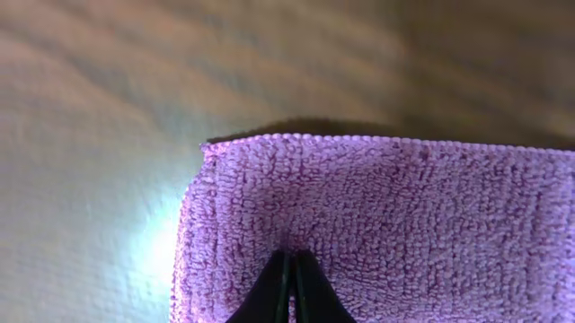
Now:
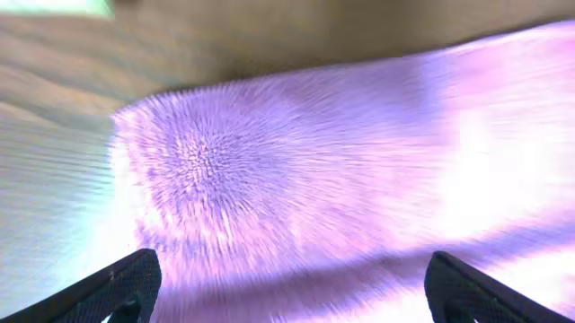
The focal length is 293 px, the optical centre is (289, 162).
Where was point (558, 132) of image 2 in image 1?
out of view
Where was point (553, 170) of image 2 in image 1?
out of view
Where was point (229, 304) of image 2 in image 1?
out of view
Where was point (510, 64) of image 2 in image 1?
out of view
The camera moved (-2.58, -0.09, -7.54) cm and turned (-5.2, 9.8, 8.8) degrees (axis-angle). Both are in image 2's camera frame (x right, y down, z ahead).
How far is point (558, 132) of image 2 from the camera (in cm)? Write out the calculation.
Match in image 1: out of view, so can't triangulate
Estimated depth ≈ 19.6 cm
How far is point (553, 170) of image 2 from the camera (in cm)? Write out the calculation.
Match in image 1: out of view, so can't triangulate
Estimated depth ≈ 20.1 cm
